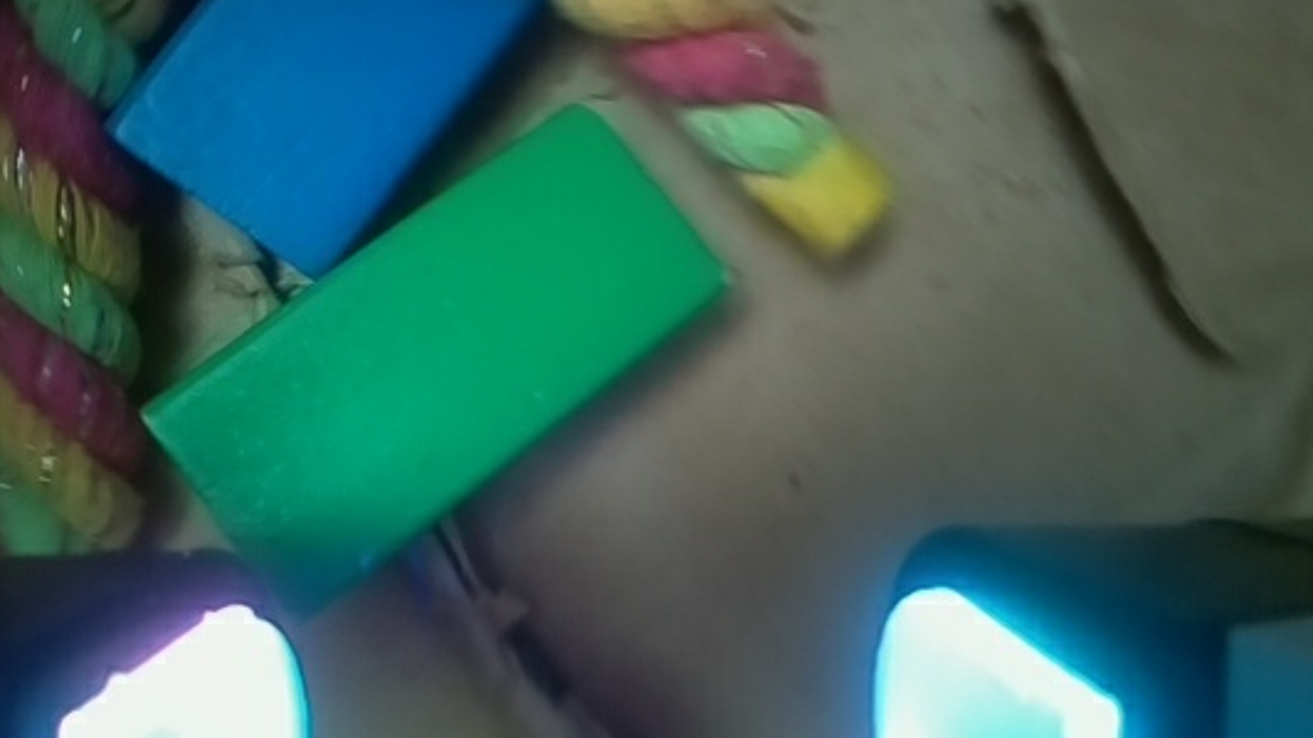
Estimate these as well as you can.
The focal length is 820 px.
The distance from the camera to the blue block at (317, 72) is 98 mm.
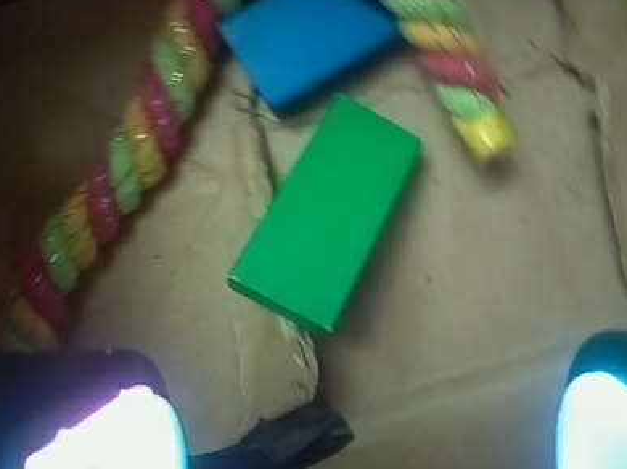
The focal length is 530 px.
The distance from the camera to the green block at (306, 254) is 146 mm.
